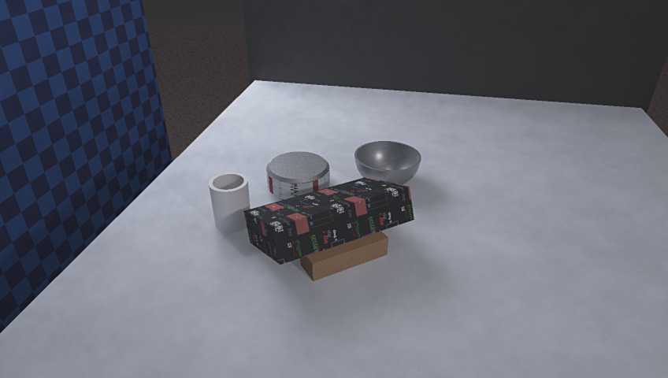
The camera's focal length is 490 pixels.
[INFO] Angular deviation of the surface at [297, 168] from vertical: 90 deg
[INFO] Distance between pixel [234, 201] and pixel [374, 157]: 23.5 centimeters
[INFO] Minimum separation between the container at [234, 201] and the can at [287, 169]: 4.9 centimeters
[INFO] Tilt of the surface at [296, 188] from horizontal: 90 deg
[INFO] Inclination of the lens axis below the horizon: 31 deg
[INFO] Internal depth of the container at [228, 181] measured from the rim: 5.5 centimeters
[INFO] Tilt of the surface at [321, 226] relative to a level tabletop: 69 deg
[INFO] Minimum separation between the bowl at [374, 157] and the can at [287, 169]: 3.6 centimeters
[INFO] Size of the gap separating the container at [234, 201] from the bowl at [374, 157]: 15.4 centimeters
